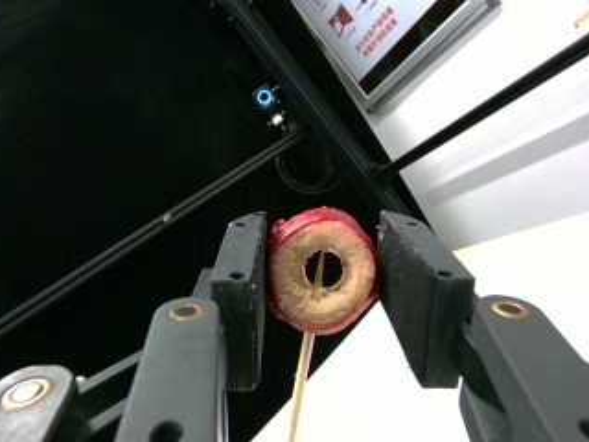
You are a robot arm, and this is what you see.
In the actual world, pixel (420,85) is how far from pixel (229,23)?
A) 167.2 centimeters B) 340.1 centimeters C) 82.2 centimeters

C)

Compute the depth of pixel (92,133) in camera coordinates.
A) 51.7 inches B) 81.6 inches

A)

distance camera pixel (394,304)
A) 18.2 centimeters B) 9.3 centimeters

B)

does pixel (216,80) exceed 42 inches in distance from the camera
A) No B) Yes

B)

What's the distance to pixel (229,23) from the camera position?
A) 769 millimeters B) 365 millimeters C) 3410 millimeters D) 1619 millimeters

D)

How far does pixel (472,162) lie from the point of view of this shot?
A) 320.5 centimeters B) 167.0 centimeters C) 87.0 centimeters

B)

